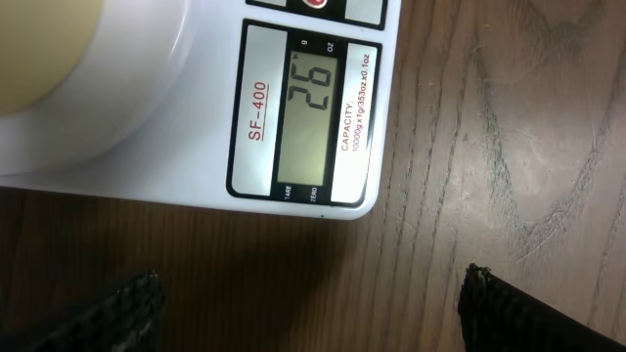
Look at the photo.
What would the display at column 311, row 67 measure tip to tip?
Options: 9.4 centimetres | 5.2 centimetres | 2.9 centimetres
5.2 centimetres

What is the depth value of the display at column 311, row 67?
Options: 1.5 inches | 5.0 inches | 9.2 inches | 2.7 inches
5.0 inches

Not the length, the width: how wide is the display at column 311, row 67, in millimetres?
19 millimetres

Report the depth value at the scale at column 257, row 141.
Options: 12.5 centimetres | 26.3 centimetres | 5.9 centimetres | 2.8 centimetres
12.5 centimetres

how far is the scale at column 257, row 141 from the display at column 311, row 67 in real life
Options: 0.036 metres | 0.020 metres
0.036 metres

